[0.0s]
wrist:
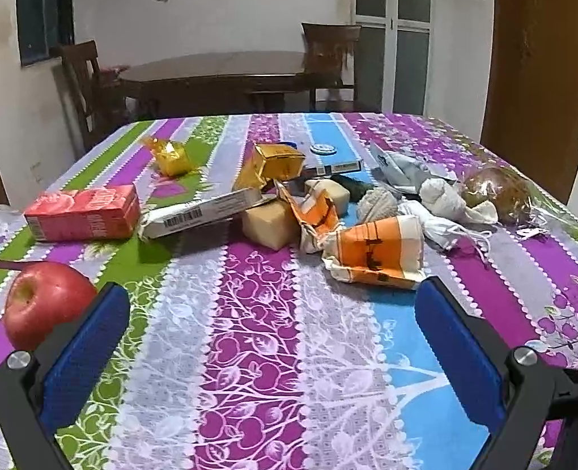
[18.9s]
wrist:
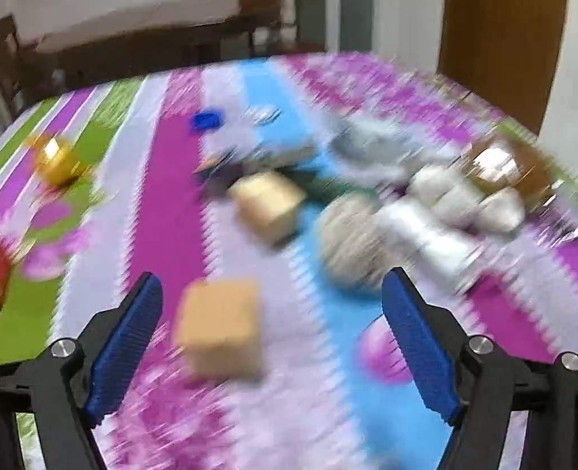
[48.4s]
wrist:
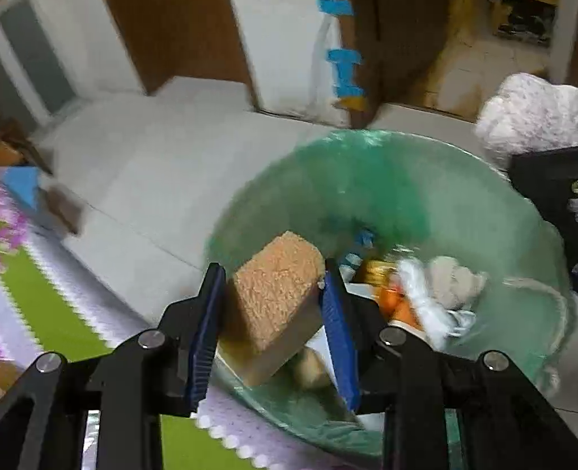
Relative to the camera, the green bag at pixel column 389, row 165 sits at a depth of 29.5cm.
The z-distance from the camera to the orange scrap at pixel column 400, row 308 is 29.5cm.
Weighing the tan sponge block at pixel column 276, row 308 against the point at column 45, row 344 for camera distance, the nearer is the tan sponge block at pixel column 276, row 308.
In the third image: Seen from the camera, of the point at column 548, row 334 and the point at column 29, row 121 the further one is the point at column 29, row 121.
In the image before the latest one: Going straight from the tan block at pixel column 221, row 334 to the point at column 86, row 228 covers 18.1cm.
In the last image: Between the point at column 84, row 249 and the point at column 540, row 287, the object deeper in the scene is the point at column 84, row 249.
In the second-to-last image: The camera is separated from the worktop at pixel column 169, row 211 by 27.9cm.
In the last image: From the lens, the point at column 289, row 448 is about 14.6cm away.
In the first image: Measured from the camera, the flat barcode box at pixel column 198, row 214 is 32.0cm away.
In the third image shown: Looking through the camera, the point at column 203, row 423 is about 15.9cm away.
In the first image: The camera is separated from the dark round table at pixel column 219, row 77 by 124.5cm.
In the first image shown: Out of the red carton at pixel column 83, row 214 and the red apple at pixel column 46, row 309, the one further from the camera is the red carton.
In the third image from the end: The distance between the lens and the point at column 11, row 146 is 123.9cm.
